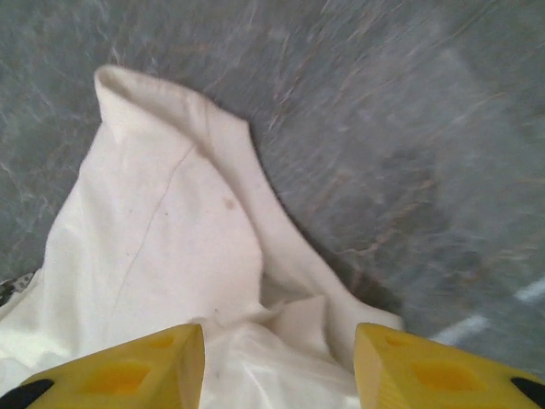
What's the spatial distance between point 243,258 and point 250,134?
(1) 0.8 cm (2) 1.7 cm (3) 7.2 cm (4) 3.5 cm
(3)
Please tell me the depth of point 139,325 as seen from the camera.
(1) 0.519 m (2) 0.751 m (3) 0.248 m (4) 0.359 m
(3)
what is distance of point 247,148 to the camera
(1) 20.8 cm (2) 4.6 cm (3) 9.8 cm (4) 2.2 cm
(1)
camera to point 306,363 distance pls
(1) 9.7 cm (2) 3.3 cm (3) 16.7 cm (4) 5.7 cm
(3)
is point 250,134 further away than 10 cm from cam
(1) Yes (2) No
(1)
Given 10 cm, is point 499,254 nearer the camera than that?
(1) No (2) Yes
(1)
